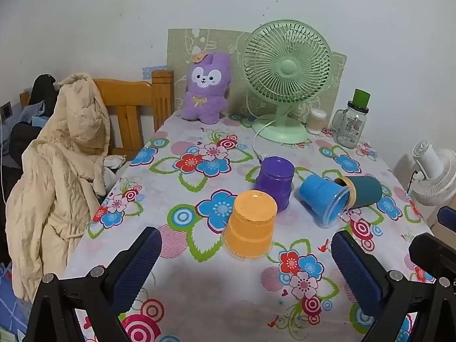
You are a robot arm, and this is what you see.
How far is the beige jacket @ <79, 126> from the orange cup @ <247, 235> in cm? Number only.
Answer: 59.7
